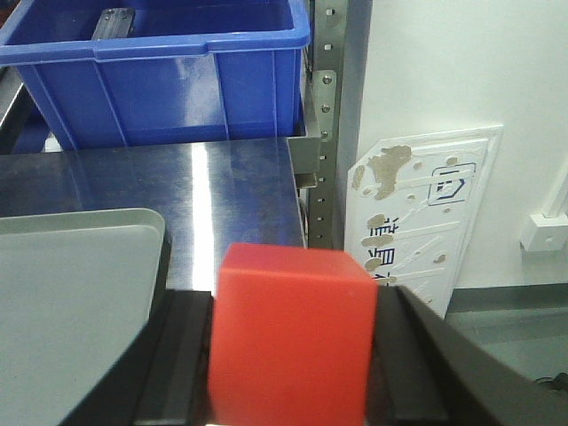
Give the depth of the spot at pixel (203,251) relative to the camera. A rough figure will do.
42 centimetres
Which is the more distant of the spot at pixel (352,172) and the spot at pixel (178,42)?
the spot at pixel (352,172)
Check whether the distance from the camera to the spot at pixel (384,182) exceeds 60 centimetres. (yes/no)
yes
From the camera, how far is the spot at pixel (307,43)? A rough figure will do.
49 centimetres
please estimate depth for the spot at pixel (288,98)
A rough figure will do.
55 centimetres
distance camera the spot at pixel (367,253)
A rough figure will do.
104 centimetres
